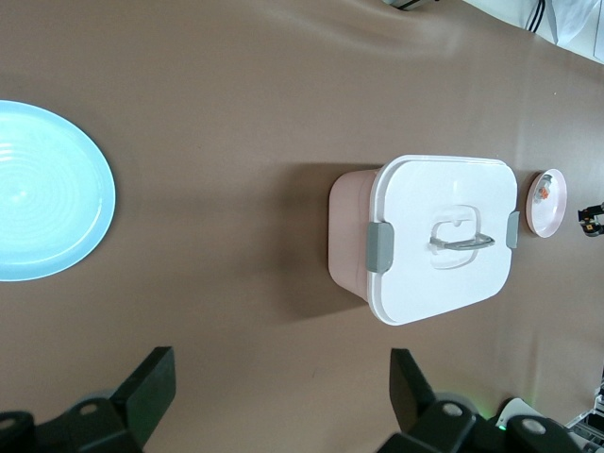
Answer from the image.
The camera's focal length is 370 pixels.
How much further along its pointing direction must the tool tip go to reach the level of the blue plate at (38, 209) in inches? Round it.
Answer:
9
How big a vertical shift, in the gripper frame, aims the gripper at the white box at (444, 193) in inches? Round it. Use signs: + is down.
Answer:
-3
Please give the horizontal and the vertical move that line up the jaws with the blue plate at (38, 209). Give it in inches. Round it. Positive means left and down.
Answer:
[11, -3]
